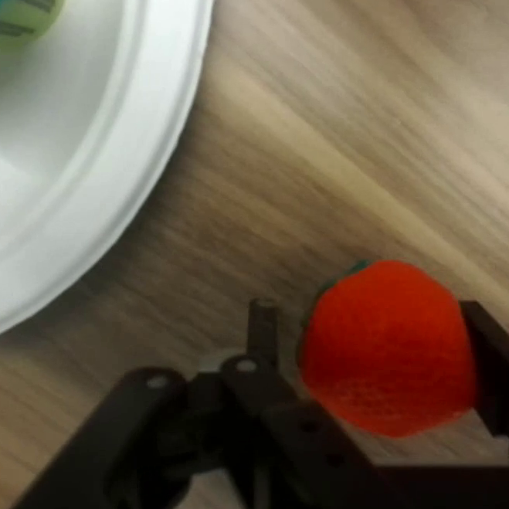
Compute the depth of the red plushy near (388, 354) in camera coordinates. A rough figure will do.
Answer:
about 5 in
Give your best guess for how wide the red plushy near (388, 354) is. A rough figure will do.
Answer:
about 2 in
